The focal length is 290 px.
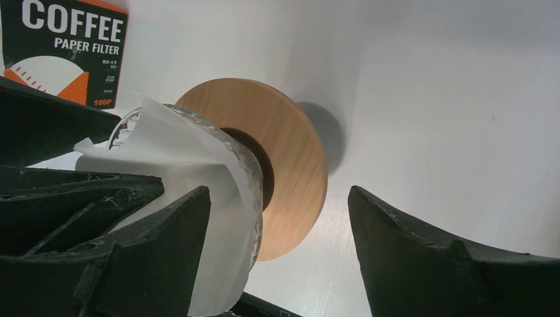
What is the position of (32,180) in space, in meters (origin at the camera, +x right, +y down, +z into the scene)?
(-0.097, 0.008, 0.109)

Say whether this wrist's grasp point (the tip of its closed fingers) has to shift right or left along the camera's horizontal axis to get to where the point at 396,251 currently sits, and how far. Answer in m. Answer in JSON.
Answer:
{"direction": "right", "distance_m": 0.037}

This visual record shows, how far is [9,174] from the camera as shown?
0.104 m

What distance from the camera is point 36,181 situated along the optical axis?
4.32 inches

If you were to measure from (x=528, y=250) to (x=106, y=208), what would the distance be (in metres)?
0.326

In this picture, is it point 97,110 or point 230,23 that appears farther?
point 230,23

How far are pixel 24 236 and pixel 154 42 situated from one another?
1.000 feet

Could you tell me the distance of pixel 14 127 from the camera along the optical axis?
148 millimetres

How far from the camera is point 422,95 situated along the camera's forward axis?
0.833 feet

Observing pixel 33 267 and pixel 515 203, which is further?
pixel 515 203

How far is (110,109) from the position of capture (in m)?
0.410

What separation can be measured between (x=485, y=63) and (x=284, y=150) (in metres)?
0.194

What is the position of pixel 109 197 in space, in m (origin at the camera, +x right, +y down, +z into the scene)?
(-0.082, 0.018, 0.134)

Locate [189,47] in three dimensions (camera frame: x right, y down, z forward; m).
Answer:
(-0.111, -0.133, 0.338)

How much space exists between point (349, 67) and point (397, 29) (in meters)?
0.051

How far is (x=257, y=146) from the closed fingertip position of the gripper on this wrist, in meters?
0.033

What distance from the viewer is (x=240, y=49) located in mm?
313

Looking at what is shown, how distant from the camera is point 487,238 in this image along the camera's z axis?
258 millimetres

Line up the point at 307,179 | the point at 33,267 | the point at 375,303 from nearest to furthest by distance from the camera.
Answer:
1. the point at 33,267
2. the point at 375,303
3. the point at 307,179

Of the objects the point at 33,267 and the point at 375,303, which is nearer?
the point at 33,267

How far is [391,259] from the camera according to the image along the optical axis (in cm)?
9.2

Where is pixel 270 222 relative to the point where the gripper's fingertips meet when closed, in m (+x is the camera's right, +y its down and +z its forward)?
(-0.006, 0.023, 0.027)

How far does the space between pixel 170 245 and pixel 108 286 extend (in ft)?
0.111

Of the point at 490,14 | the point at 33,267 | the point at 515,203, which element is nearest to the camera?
the point at 33,267

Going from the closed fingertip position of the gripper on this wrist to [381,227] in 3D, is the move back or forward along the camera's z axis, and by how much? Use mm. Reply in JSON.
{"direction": "back", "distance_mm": 48}

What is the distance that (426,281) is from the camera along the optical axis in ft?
0.232

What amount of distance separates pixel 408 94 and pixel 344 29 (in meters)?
0.086
